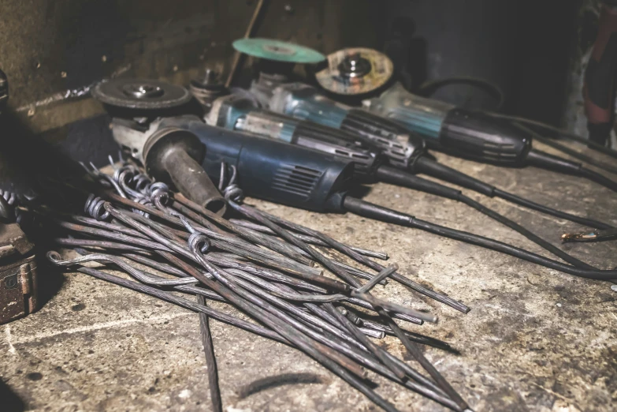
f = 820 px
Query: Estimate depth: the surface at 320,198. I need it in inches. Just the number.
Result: 37.3
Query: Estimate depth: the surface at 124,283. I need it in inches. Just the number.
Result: 32.7
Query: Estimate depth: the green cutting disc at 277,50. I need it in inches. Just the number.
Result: 45.1
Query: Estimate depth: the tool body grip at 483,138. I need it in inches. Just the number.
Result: 42.2
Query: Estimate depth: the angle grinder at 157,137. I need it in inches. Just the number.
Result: 37.7
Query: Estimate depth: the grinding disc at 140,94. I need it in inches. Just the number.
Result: 39.3
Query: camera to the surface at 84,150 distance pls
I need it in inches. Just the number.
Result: 41.0
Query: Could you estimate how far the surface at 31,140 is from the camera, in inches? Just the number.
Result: 38.2
